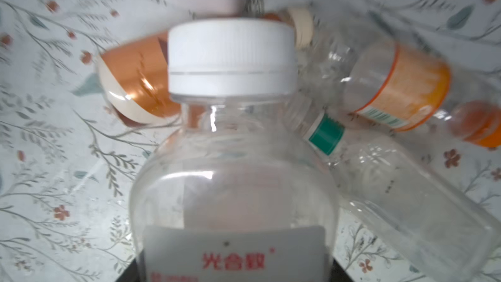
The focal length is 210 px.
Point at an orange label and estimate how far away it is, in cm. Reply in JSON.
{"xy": [411, 94], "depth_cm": 14.4}
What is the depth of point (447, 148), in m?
0.201
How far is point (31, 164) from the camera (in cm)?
20.0
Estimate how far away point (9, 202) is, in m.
0.199
